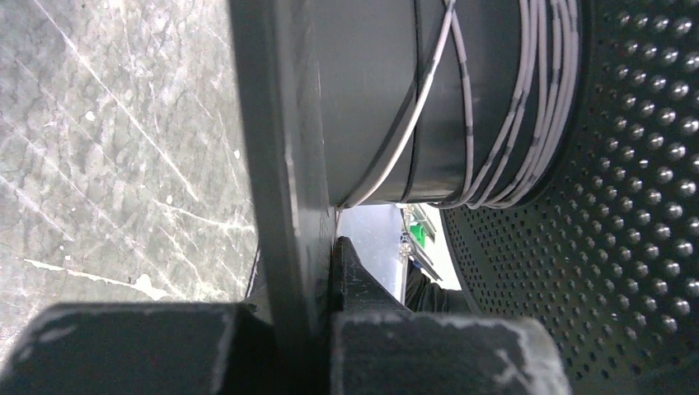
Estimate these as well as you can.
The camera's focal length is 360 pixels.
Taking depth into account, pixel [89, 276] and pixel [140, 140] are 12 cm apart.
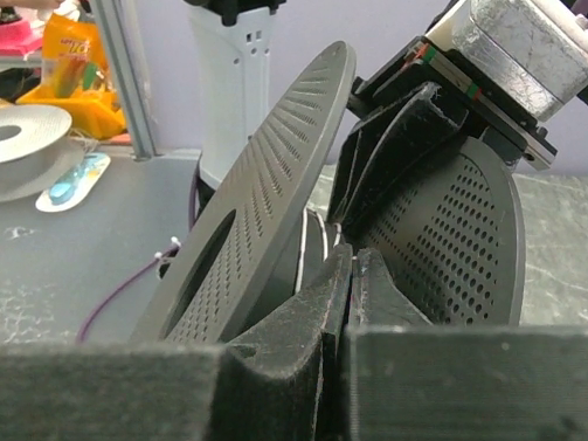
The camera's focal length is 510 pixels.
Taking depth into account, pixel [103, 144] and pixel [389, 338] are 101 cm apart.
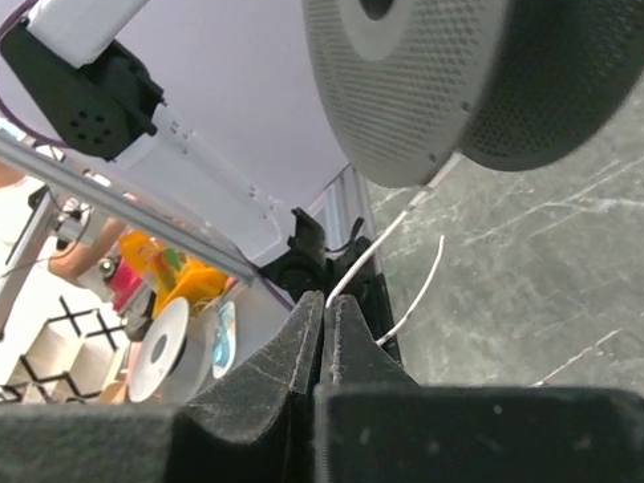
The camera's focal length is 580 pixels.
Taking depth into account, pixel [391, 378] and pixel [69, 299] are 346 cm apart.
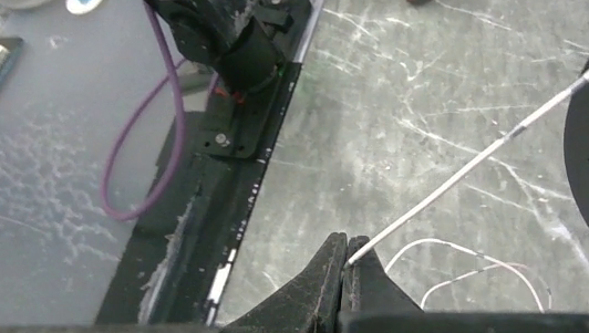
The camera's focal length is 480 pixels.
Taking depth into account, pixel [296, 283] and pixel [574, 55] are 39 cm apart.
